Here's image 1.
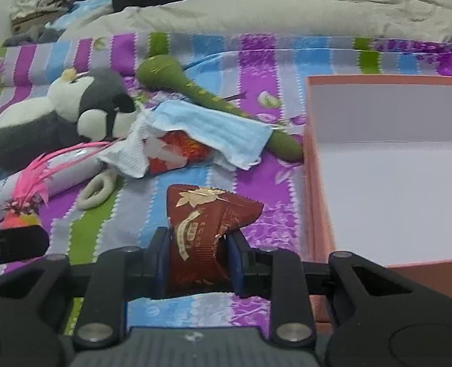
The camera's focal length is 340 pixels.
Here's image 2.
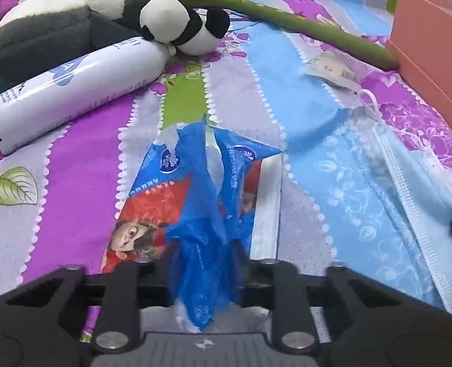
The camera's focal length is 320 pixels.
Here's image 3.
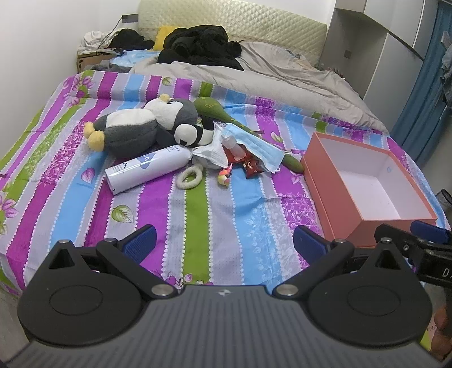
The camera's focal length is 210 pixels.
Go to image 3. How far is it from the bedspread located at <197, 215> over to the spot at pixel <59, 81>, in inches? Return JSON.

{"estimate_in": 64.5}

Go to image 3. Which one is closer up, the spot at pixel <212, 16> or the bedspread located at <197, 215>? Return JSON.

{"estimate": "bedspread located at <197, 215>"}

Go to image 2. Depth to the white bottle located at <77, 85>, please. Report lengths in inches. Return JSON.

{"estimate_in": 10.8}

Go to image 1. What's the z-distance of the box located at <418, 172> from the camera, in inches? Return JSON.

{"estimate_in": 17.4}

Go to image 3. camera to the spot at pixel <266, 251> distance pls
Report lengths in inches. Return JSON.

{"estimate_in": 15.1}

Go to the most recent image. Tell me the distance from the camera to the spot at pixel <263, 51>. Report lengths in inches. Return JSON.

{"estimate_in": 42.9}

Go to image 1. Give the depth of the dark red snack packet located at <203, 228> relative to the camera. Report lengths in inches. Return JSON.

{"estimate_in": 5.2}

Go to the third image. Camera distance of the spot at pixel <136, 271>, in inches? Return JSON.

{"estimate_in": 2.6}

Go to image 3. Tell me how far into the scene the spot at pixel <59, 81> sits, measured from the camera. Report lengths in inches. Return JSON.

{"estimate_in": 44.4}

